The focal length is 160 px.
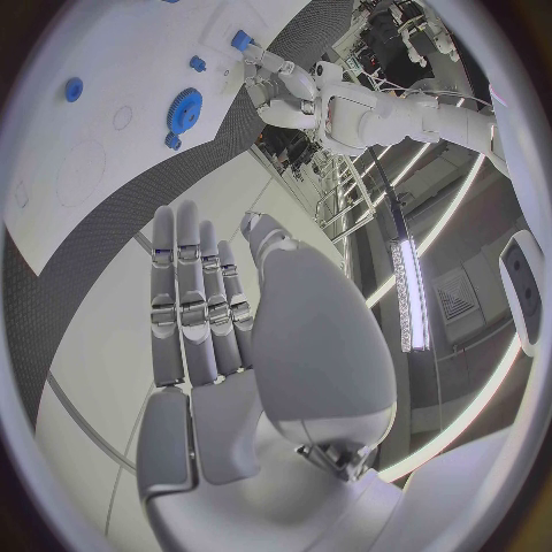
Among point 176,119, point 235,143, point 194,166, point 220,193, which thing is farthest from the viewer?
point 220,193

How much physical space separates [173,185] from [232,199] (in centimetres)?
88.7

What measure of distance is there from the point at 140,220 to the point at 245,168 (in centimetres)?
97.6

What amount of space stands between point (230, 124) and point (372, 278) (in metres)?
2.435

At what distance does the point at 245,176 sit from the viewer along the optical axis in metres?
1.069

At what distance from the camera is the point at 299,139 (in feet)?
4.765

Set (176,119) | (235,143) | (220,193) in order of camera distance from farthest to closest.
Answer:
(220,193) → (235,143) → (176,119)

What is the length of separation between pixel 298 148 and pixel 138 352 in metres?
2.060

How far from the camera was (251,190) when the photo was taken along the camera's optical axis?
1.149 m

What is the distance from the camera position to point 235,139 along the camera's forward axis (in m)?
0.399

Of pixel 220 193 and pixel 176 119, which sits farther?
pixel 220 193

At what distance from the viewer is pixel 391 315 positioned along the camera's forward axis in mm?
1775

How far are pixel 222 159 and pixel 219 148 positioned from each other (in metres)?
0.092

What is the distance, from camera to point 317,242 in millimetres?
1140

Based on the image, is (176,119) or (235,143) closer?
(176,119)

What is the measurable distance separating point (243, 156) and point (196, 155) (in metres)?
0.858

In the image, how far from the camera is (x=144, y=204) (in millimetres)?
215

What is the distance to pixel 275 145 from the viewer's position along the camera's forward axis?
1.523m

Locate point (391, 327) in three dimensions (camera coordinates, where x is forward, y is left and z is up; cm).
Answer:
(173.2, -166.7, -56.7)

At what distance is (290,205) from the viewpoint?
1.146 metres

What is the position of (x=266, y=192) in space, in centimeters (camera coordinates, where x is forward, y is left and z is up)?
(118.6, 3.7, 53.7)

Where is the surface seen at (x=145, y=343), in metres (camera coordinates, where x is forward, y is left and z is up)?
(0.741, 0.770, -0.331)

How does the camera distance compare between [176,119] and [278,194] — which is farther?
[278,194]
